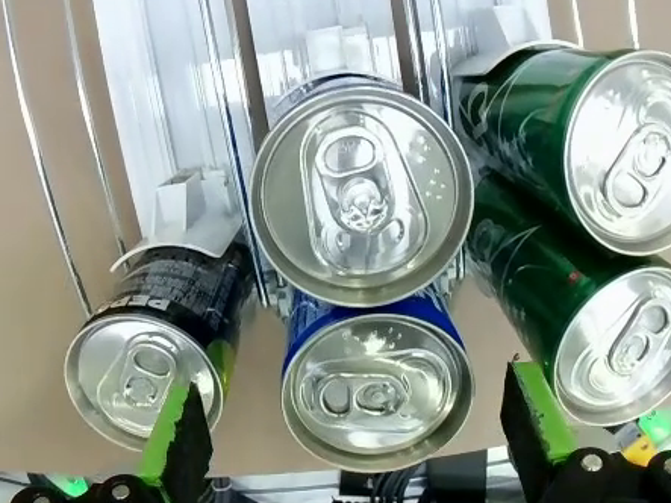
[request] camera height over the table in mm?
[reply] The camera is at 257 millimetres.
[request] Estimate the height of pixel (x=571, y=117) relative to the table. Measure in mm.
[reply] It's 137 millimetres up.
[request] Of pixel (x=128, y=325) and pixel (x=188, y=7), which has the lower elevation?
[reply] It's pixel (x=188, y=7).
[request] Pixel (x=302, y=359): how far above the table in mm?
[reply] It's 137 millimetres up.
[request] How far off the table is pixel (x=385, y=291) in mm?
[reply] It's 138 millimetres up.
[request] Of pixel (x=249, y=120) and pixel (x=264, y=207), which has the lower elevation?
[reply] It's pixel (x=249, y=120).
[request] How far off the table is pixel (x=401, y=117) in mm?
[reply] Its height is 135 millimetres.
